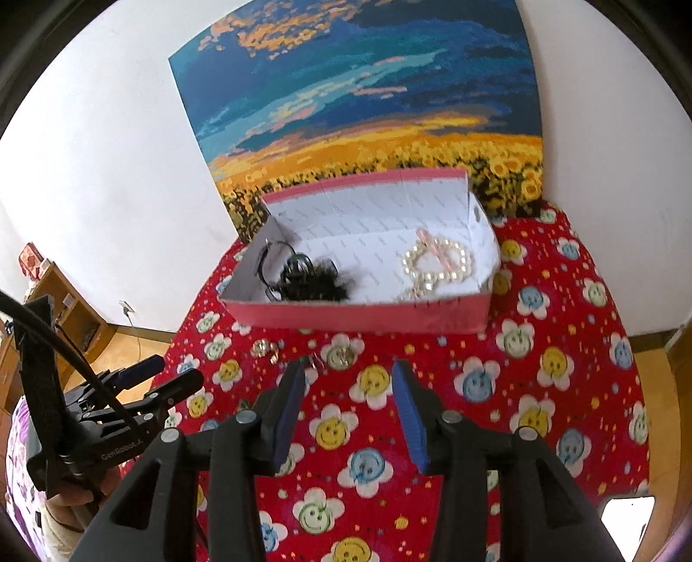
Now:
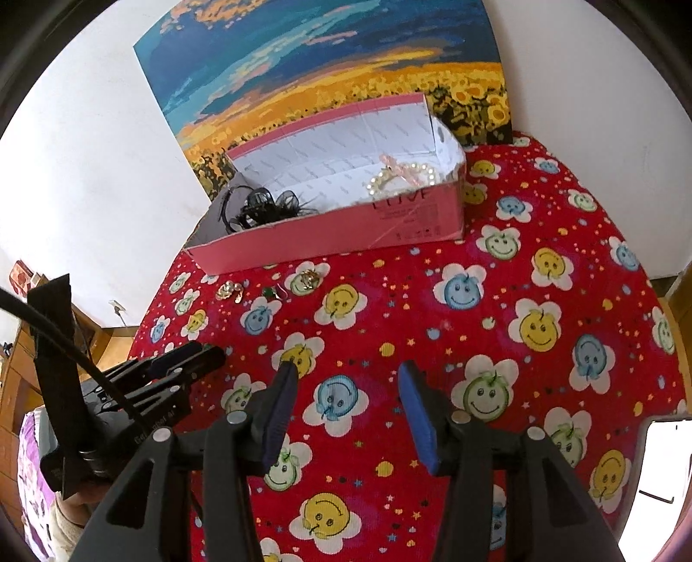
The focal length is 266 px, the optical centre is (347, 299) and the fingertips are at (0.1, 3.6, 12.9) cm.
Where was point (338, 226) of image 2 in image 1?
[377, 314]
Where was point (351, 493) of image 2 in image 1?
[374, 538]
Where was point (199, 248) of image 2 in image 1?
[235, 304]
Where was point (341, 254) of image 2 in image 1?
[375, 333]
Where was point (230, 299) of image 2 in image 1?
[265, 358]
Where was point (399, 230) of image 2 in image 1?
[431, 323]
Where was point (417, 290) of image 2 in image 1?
[440, 381]
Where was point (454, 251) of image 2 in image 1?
[476, 346]
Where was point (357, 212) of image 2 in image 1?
[397, 308]
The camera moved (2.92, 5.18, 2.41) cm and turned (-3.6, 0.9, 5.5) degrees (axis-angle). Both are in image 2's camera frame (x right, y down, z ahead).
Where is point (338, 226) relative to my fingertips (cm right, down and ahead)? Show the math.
Same point in image 1: (377, 314)
Lens distortion: small
Corrected for the turn = (377, 314) rotated by (3.6, -0.9, -5.5) degrees = (373, 295)
Parallax in y = 295 - 226 = 69 px
Pixels from centre = 295 - 299 = -4 px
Depth = (focal length * move down - pixels from centre * move ahead) / parallax = (266 * 5.18 - (-4) * 2.41) / 69 = (1377.88 - (-9.64)) / 69 = 1387.52 / 69 = 20.1 cm
Right of the camera ~ -0.6 cm
Down from the camera ~ -5.7 cm
From the fingertips = (right, down, depth) - fingertips = (-0.6, -5.7, 20.1) - (0.1, 3.6, 12.9) = (-0.7, -9.3, 7.2) cm
Would the fingertips close on that exact spot? no
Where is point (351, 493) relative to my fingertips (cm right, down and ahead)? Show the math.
Same point in image 1: (374, 538)
Lens distortion: too large to triangulate
Estimated depth ~ 11.1 cm
Right of the camera ~ 0.2 cm
Down from the camera ~ 10.0 cm
From the fingertips = (right, down, depth) - fingertips = (0.2, 10.0, 11.1) - (0.1, 3.6, 12.9) = (0.1, 6.4, -1.8) cm
Would the fingertips close on that exact spot? no
